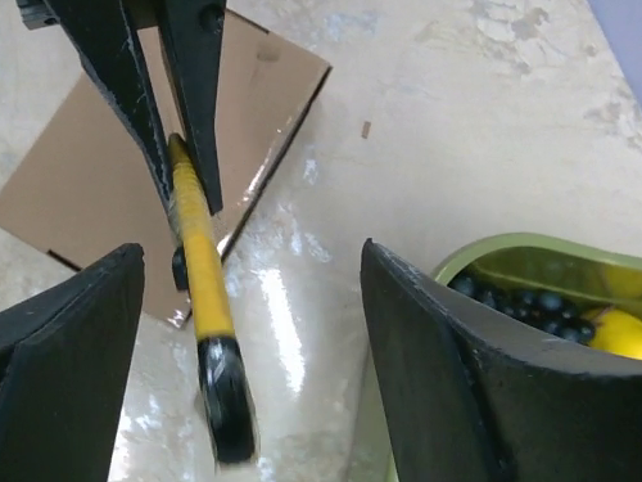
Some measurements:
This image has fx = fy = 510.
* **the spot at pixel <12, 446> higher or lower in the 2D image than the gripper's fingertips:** Lower
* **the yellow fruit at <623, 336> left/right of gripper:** Right
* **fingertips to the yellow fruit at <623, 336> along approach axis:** 0.081 meters
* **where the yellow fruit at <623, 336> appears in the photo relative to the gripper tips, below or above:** Below
